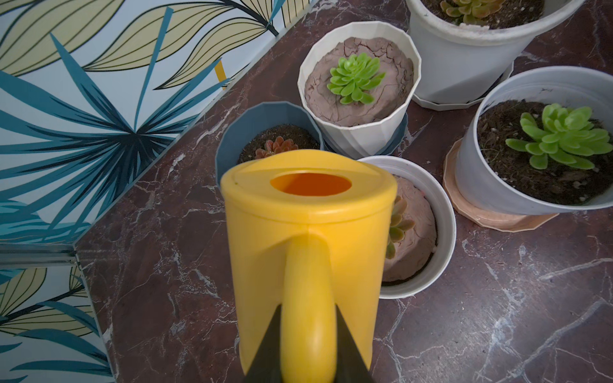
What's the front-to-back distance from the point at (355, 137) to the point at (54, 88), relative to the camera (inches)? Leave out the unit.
2.5
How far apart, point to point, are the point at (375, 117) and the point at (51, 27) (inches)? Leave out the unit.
16.8
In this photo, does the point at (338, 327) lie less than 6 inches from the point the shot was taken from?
yep
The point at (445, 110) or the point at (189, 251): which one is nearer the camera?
point at (445, 110)
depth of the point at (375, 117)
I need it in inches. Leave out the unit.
10.0
